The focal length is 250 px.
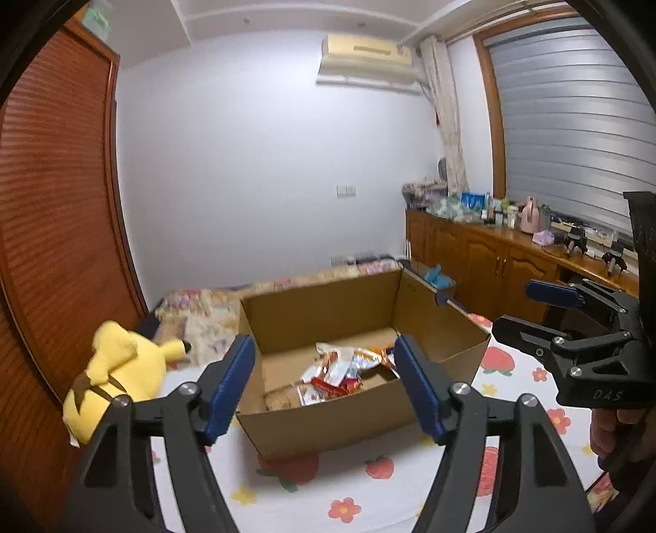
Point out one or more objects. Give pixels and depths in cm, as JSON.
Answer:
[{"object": "cardboard box", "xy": [328, 422], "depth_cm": 22.5}]

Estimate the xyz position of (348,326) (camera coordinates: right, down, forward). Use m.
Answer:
(0.043, 0.104, 0.472)

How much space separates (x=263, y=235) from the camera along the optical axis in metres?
2.022

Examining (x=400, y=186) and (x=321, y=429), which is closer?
(x=321, y=429)

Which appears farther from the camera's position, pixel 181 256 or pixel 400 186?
pixel 400 186

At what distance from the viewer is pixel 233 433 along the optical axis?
0.931ft

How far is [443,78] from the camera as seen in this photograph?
4.906 ft

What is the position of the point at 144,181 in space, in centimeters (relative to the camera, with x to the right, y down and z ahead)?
(-148.5, -74.2, 156.3)

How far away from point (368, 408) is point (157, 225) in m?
2.146

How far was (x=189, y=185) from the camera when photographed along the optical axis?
1704 millimetres

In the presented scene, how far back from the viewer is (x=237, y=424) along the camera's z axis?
0.981 ft

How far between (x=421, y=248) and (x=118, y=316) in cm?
222.9

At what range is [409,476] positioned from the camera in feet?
0.695

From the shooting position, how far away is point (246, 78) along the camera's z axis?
4.920ft

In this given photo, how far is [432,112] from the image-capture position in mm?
1966

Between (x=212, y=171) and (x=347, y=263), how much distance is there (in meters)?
1.417

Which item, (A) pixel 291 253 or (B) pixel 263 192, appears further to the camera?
(A) pixel 291 253

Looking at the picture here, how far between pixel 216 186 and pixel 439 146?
210.9cm
